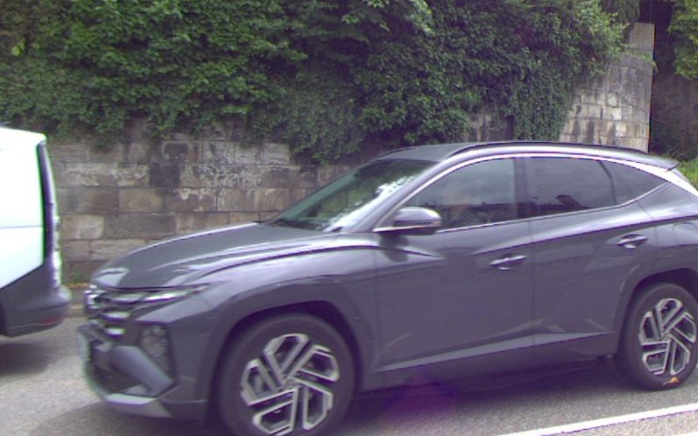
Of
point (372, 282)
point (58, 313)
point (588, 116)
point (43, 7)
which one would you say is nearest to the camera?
point (372, 282)

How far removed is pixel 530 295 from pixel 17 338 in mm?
3786

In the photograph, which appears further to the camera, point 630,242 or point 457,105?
point 457,105

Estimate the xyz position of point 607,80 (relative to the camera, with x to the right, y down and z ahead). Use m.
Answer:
(4.39, -2.25, 14.12)

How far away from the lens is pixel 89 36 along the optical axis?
10780 mm

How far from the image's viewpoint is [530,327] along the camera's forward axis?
208 inches

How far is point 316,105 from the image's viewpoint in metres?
12.0

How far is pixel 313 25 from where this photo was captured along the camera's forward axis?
12.0 meters

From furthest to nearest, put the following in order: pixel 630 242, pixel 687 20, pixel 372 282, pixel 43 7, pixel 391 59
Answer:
pixel 687 20
pixel 391 59
pixel 43 7
pixel 630 242
pixel 372 282

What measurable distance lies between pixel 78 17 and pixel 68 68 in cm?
62

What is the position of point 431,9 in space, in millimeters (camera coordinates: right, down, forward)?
(1165, -2832, 12013)

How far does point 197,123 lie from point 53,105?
1.64 m

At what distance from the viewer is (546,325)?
5.34 meters

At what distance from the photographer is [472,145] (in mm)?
13008

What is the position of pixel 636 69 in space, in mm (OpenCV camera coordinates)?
(5123, -2544, 14752)

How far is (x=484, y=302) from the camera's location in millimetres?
5167

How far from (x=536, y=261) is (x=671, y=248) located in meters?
1.11

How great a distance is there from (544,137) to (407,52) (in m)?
2.77

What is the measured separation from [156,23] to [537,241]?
706 centimetres

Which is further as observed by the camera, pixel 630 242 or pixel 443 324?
pixel 630 242

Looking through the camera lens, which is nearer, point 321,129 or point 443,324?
point 443,324

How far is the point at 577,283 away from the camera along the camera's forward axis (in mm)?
5404

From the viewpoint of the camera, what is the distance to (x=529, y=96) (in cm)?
1310
